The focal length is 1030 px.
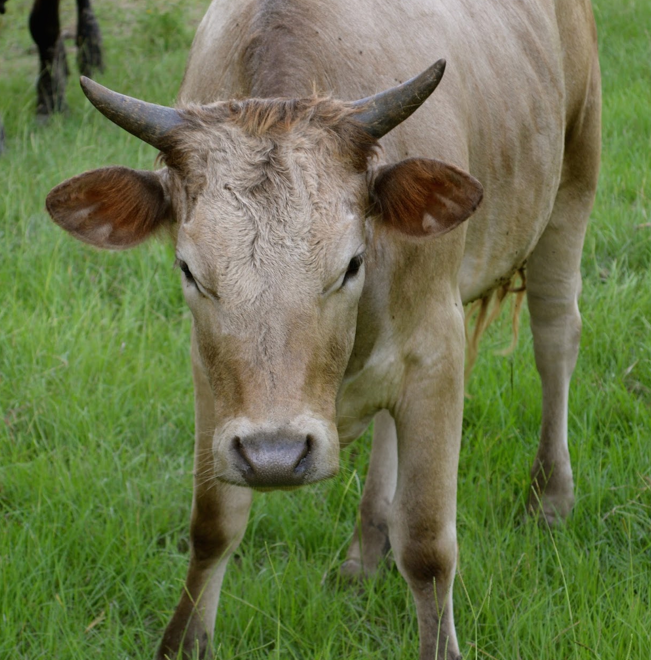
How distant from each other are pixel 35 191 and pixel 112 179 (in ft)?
12.3

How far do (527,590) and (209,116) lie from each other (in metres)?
1.72

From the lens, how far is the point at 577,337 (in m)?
3.93

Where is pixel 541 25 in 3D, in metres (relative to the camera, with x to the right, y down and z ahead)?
(0.74, -1.04, 3.54)

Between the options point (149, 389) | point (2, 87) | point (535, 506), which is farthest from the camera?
point (2, 87)

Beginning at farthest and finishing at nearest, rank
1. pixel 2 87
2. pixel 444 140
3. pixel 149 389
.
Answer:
pixel 2 87 > pixel 149 389 > pixel 444 140

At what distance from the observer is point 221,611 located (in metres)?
3.21

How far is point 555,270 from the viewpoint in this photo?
390 cm

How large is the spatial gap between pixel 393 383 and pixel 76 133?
15.5ft

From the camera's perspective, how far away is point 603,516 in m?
3.50

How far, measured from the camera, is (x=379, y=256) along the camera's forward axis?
2556 mm

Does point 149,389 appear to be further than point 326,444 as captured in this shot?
Yes

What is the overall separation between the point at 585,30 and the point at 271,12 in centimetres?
174

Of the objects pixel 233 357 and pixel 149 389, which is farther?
pixel 149 389

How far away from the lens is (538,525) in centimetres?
352

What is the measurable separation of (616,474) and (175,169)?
2089 millimetres

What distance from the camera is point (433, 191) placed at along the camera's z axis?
7.94ft

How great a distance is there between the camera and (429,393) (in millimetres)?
2751

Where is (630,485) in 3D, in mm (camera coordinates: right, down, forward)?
(1080, 549, 3589)

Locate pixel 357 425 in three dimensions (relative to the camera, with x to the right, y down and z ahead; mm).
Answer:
(88, 263, 2825)

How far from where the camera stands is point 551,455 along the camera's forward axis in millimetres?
3763

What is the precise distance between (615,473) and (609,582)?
59cm

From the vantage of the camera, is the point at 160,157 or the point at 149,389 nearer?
the point at 160,157
